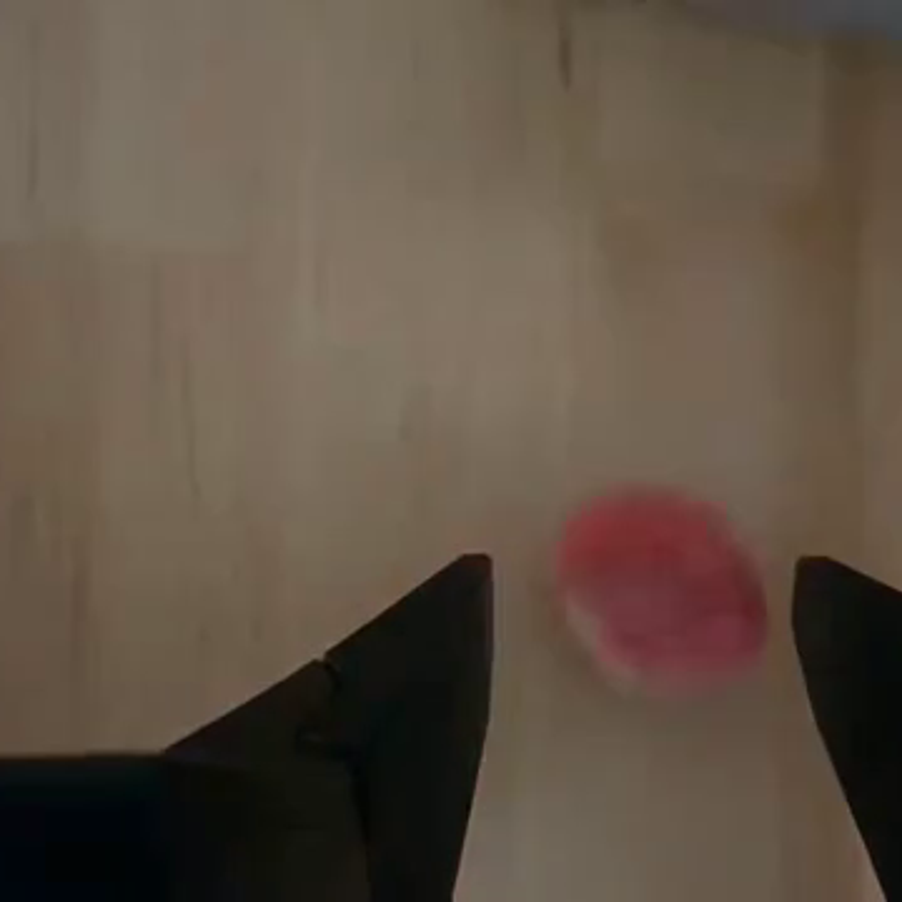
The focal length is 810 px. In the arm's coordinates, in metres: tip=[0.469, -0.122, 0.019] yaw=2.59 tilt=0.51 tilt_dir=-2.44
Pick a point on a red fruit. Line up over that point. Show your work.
Red fruit: at (657, 580)
Spot straight below the gripper: (612, 594)
Offset right in the image ≈ 0.008 m
Offset up in the image ≈ 0.002 m
Image right, in the arm's axes = (cos(yaw), sin(yaw)) = (cos(2.59), sin(2.59)) = (-0.852, 0.524)
Image up, in the arm's axes = (-sin(yaw), cos(yaw)) = (-0.524, -0.852)
Move = offset right × image right + offset up × image up = 0.008 × (-0.852, 0.524) + 0.002 × (-0.524, -0.852) = (-0.008, 0.002) m
Goal = tip + move = (0.469, -0.122) + (-0.008, 0.002) = (0.461, -0.120) m
Length of the move = √((-0.008)² + 0.002²) = 0.008 m
Already lined up (within 0.02 m)? 0.008 < 0.02, so yes
